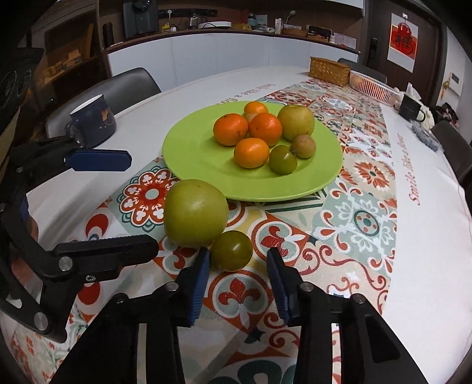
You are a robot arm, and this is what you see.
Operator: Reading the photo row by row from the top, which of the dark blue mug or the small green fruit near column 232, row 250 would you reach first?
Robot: The dark blue mug
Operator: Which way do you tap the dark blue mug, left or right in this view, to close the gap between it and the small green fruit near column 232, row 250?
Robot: Right
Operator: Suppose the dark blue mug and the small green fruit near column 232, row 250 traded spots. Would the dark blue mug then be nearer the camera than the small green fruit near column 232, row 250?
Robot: Yes
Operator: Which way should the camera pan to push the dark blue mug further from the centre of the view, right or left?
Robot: Right
